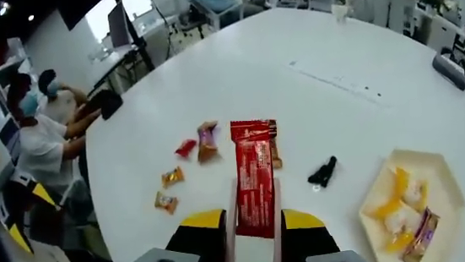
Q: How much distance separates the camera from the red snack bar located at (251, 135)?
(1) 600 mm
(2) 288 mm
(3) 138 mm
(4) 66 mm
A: (3)
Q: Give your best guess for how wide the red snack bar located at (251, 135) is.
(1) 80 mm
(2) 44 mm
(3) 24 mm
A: (3)
